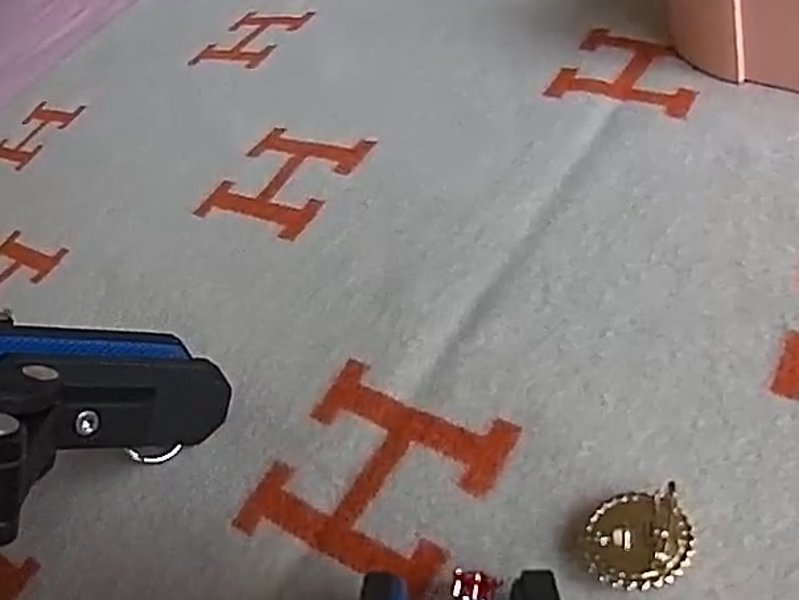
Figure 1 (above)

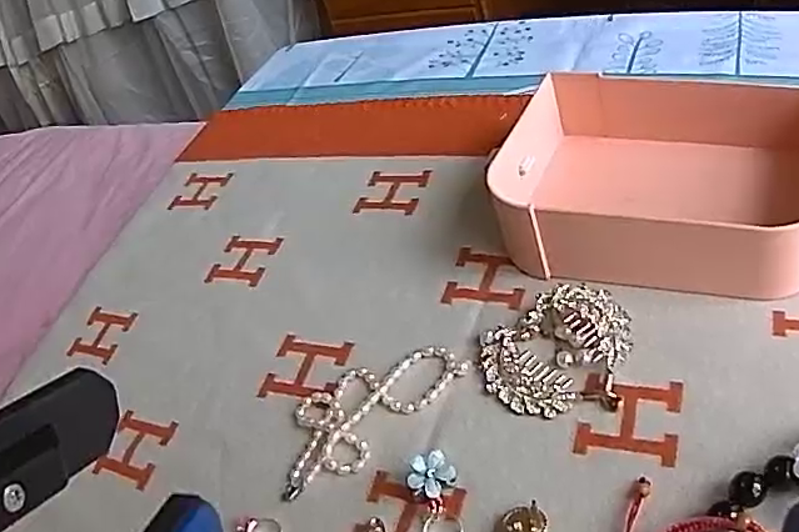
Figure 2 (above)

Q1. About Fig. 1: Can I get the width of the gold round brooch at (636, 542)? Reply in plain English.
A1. Probably around 2.0 centimeters.

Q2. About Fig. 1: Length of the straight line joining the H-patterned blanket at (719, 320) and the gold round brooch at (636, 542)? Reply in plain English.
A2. roughly 5.5 centimeters

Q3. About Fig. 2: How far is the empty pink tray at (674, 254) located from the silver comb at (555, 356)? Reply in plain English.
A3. Roughly 7.6 centimeters in a straight line.

